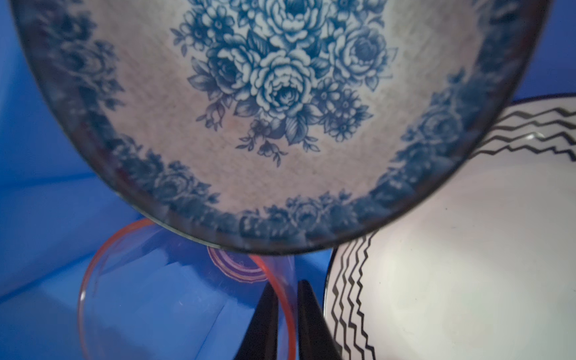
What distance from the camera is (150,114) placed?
75 millimetres

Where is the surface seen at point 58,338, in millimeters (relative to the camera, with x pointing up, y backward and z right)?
(-71, -112, -111)

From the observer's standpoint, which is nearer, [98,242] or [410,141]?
[410,141]

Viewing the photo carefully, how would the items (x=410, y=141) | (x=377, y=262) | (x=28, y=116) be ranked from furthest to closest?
1. (x=377, y=262)
2. (x=28, y=116)
3. (x=410, y=141)

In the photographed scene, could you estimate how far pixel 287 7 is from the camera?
8.5cm

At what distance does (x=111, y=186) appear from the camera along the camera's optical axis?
0.06 metres

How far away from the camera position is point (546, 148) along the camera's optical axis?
11.5 cm

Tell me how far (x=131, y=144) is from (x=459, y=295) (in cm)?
19.0

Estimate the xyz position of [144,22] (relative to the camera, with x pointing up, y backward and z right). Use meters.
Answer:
(0.050, -0.074, -0.049)

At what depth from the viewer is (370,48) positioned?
0.08 metres

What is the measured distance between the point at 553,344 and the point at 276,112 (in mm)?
209

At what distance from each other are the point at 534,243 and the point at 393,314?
9.2 centimetres

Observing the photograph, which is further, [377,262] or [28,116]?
[377,262]

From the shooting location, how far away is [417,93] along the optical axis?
0.214 feet

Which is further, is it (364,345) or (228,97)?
(364,345)

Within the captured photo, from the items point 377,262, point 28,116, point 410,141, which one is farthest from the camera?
point 377,262

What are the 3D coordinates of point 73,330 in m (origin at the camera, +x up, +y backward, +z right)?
(-0.071, -0.118, -0.109)

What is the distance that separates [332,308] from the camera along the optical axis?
0.12 m

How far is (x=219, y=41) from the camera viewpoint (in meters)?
0.09

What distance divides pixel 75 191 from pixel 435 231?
0.20 meters

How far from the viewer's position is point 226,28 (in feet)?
0.29

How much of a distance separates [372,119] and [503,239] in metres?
0.13

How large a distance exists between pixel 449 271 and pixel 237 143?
148 mm
